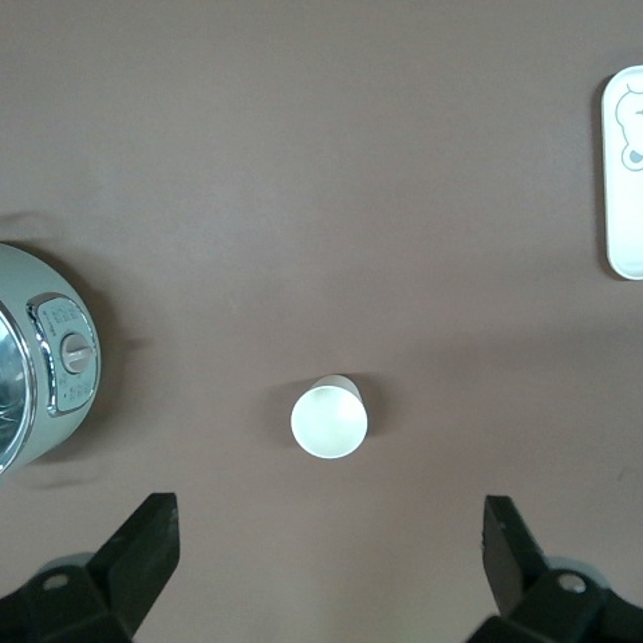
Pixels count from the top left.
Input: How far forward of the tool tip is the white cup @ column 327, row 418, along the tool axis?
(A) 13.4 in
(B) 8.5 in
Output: A
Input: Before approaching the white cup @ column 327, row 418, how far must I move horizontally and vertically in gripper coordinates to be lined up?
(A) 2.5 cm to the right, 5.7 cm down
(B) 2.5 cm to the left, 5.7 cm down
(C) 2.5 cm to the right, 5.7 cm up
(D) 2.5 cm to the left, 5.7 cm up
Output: B
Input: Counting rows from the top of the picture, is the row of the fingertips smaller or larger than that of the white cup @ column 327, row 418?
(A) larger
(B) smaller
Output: A
